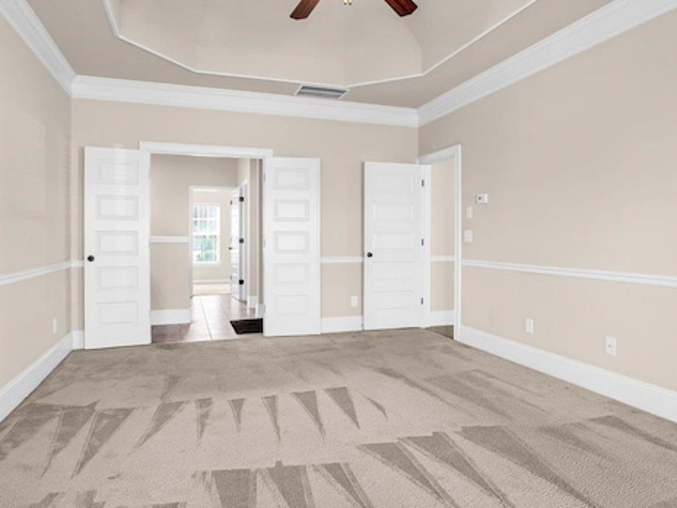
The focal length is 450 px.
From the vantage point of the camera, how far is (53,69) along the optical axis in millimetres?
4020

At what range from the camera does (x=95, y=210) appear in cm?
471

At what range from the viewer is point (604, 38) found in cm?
337

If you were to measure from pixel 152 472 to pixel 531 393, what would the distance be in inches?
106

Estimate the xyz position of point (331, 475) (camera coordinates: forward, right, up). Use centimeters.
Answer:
(232, -4, -110)

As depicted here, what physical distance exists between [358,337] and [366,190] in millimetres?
1794

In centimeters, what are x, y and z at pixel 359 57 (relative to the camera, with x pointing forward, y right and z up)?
(484, 23, 214)

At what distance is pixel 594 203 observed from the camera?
11.6 ft

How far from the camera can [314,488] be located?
7.22ft

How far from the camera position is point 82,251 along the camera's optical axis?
15.7 feet

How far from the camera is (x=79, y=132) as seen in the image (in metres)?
4.74

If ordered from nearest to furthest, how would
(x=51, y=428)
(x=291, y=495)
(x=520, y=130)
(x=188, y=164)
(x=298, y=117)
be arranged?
(x=291, y=495)
(x=51, y=428)
(x=520, y=130)
(x=298, y=117)
(x=188, y=164)

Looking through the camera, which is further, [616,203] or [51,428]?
[616,203]

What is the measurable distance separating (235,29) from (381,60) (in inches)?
60.6

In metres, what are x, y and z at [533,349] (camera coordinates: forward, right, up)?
(4.14, 1.74, -0.85)

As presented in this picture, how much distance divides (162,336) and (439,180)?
430 centimetres

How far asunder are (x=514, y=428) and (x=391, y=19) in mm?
3873

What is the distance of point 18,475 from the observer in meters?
2.30

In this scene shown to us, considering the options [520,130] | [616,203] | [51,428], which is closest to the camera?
[51,428]

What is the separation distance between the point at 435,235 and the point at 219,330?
10.7 ft

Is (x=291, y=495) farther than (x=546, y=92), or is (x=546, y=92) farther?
(x=546, y=92)

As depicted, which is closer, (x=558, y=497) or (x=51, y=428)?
(x=558, y=497)

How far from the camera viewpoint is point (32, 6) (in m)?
3.15
